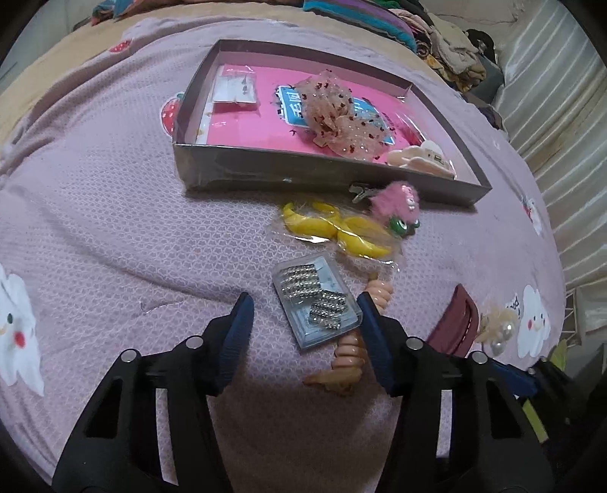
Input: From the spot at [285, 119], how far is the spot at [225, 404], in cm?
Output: About 21.8 cm, straight-line.
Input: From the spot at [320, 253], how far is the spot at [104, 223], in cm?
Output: About 14.2 cm, straight-line.
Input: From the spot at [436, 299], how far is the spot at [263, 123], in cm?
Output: About 20.2 cm, straight-line.
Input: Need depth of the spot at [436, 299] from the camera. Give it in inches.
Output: Approximately 6.0 in.
